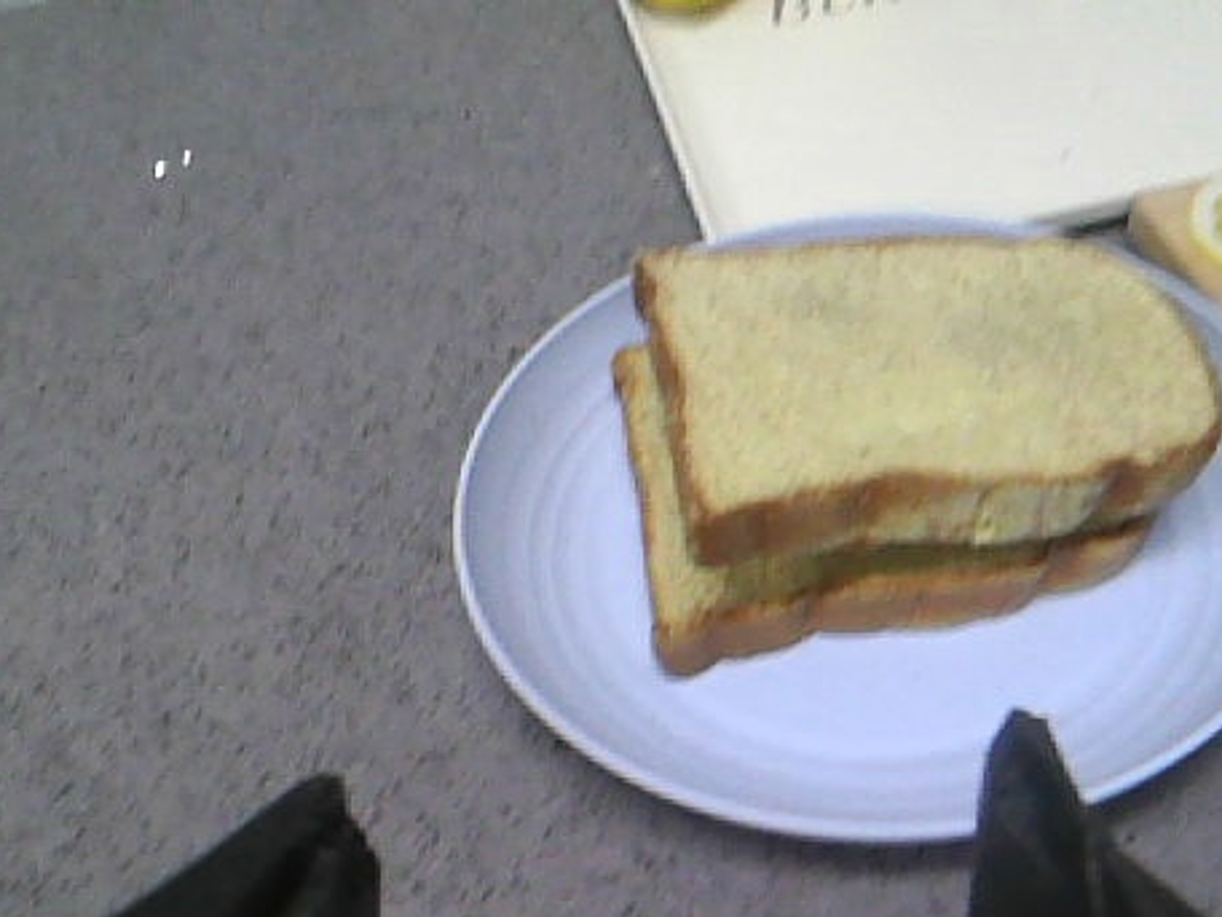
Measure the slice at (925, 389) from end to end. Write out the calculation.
Physical size ≈ 13.8 cm
Edges: (671, 407), (1213, 370)
Size in pixels = √((1213 − 671)² + (407 − 370)²) = 543 px
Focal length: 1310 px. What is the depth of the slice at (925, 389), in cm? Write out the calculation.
Distance = focal length × physical size ÷ size in pixels = 1310 × 13.8 ÷ 543 = 33.3 cm
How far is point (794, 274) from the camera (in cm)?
36.2
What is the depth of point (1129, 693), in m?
0.325
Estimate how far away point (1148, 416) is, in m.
0.322
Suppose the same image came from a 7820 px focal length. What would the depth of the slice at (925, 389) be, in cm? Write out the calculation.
Distance = focal length × physical size ÷ size in pixels = 7820 × 13.8 ÷ 543 = 198.7 cm
